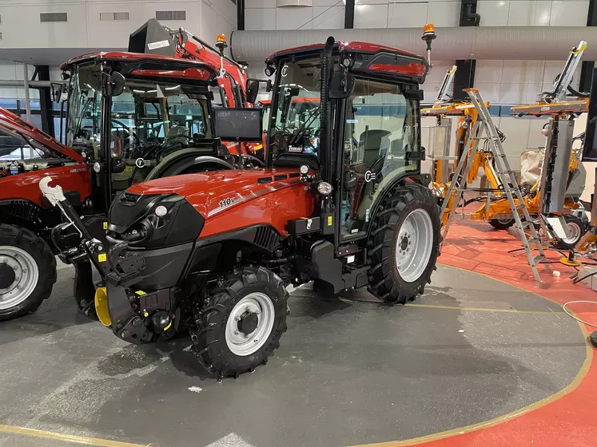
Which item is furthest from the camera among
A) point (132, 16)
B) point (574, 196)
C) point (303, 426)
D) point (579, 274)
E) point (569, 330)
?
point (132, 16)

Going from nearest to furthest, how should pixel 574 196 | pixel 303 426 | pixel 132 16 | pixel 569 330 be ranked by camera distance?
1. pixel 303 426
2. pixel 569 330
3. pixel 574 196
4. pixel 132 16

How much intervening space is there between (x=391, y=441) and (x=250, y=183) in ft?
6.25

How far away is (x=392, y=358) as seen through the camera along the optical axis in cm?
336

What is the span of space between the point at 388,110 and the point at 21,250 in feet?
11.4

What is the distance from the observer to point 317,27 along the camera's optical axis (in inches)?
488

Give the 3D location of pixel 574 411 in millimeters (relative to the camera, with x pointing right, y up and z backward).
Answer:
(1716, -1172, -2766)

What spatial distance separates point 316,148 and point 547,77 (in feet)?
37.1

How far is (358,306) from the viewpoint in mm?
4395

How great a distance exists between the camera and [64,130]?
495 cm

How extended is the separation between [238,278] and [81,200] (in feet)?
8.24

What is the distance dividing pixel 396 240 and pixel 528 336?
54.1 inches

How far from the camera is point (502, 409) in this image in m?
2.75

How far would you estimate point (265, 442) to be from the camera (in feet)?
7.98

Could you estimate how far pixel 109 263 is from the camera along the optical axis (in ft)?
8.85

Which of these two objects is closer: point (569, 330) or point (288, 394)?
point (288, 394)

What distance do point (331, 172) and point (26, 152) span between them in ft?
39.8

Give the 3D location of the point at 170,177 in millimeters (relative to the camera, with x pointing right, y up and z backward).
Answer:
(-1005, 361, -3492)

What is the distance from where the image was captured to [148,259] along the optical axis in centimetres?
279

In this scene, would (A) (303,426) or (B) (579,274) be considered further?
(B) (579,274)

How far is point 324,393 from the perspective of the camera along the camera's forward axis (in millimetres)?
2887

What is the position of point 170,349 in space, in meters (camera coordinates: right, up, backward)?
(-0.99, -0.98, -3.44)
